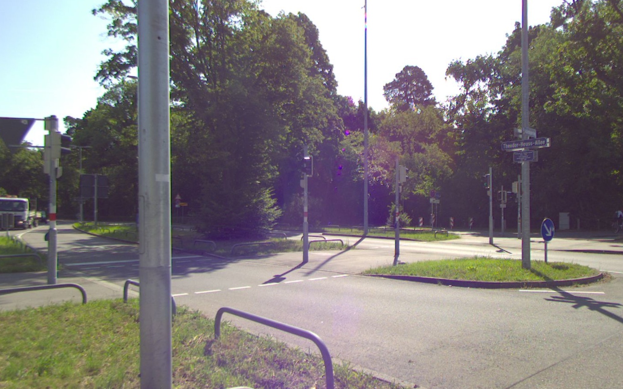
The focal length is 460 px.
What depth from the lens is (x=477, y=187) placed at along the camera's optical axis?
43506 millimetres

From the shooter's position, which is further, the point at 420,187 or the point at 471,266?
the point at 420,187

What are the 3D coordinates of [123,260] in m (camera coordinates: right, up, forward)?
(-6.08, -2.06, 15.09)

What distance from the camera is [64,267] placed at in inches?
515

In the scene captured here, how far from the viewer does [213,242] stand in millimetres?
20152

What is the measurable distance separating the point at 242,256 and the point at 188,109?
1267cm

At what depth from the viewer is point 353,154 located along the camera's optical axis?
4977 cm

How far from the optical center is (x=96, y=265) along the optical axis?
535 inches

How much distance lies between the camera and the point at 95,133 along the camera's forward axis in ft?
239

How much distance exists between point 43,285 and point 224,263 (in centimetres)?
708

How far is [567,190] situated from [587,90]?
17083 mm

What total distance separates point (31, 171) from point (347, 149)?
166 feet

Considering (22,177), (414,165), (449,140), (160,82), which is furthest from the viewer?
(22,177)

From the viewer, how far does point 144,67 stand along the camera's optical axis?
331 cm

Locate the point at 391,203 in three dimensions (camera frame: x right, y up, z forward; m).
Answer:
(9.36, -1.01, 53.12)

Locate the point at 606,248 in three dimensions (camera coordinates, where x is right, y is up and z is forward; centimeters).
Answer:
(1094, -193, 1646)

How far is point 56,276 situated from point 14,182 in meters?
68.8

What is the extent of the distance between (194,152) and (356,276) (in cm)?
1371

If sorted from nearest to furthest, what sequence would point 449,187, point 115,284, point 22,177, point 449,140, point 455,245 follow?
point 115,284 < point 455,245 < point 449,187 < point 449,140 < point 22,177

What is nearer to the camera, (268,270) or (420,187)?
(268,270)

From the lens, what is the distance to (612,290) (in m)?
8.14

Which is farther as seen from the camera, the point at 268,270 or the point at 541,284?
the point at 268,270

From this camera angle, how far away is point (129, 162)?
76666 millimetres
